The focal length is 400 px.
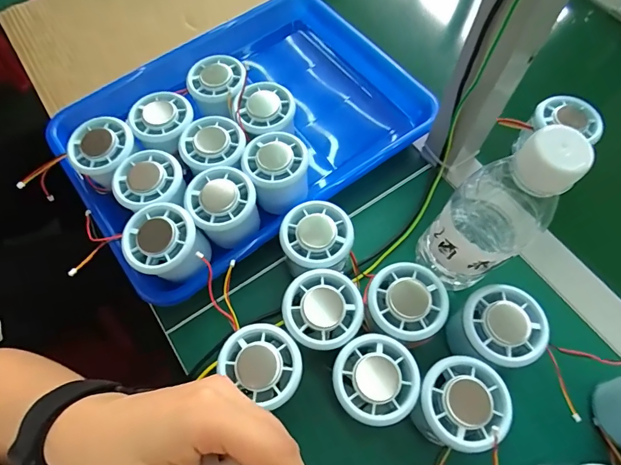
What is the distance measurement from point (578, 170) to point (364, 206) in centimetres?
20.9

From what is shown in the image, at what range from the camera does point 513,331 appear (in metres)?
0.282

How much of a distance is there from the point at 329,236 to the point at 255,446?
0.169 metres

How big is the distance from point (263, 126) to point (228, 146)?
3.7 centimetres

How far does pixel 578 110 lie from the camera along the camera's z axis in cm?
37.0

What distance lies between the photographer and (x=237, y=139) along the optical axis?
1.198 feet

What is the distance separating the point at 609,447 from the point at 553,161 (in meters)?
0.246

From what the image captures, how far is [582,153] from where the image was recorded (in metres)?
0.200

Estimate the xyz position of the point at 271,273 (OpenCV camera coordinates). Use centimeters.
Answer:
(-3.6, 3.8, 37.0)

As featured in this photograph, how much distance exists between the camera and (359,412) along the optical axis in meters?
0.265

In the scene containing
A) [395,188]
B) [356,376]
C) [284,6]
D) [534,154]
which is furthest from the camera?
[284,6]

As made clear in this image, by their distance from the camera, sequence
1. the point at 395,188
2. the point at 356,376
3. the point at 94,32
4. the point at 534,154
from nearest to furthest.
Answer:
the point at 534,154, the point at 356,376, the point at 395,188, the point at 94,32

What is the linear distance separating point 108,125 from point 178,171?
82 mm

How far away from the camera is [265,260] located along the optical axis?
366mm

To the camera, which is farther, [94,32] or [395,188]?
[94,32]

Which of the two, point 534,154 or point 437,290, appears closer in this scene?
point 534,154

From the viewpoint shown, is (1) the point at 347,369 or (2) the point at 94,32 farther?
(2) the point at 94,32

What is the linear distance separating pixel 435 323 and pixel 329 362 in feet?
0.261

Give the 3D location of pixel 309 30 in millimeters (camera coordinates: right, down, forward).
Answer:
(-1, -247, 494)

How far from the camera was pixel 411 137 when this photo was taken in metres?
0.388

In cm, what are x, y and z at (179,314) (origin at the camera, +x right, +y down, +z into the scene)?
(-11.2, 7.0, 34.6)

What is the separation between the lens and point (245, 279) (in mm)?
362

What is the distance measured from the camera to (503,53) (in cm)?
26.8
